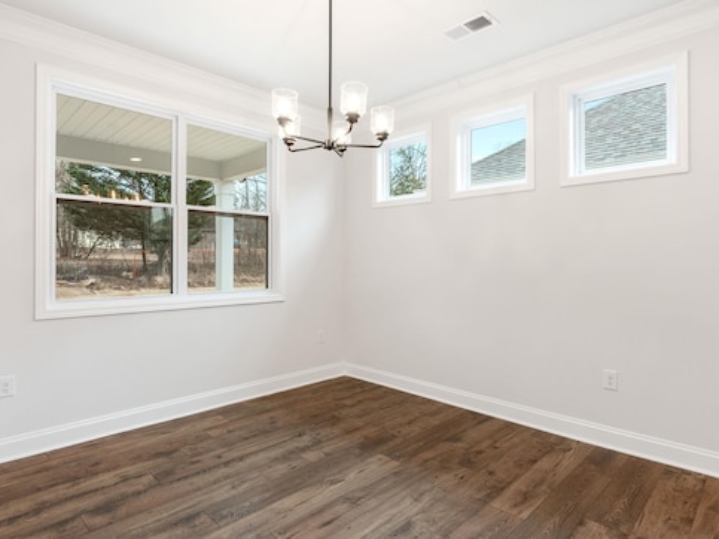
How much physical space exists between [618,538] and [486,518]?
23.2 inches

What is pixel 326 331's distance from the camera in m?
4.70

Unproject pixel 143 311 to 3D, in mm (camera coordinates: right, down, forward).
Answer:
(-1680, 330, 3361)

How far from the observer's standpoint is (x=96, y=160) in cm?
322

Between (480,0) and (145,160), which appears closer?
(480,0)

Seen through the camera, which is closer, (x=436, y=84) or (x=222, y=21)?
(x=222, y=21)

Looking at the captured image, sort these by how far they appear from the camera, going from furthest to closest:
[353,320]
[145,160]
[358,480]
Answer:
[353,320] > [145,160] > [358,480]

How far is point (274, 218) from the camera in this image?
4299 mm

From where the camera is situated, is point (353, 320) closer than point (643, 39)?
No

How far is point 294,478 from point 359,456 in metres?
0.49

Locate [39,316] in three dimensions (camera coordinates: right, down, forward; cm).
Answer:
(-213, 31, 285)

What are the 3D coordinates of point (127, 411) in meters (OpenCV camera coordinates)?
(-1.76, 1.08, 3.27)

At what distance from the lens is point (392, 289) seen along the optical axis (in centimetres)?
441

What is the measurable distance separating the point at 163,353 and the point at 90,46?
230 centimetres

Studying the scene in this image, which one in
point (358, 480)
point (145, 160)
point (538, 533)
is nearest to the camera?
point (538, 533)

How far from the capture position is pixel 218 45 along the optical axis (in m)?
3.16

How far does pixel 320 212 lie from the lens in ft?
15.2

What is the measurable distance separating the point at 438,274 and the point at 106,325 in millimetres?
2744

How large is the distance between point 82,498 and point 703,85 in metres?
4.31

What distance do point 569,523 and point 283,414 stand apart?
7.20ft

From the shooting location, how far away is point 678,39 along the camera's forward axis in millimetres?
2806

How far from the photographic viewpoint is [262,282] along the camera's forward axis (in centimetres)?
428

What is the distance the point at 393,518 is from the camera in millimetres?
2204
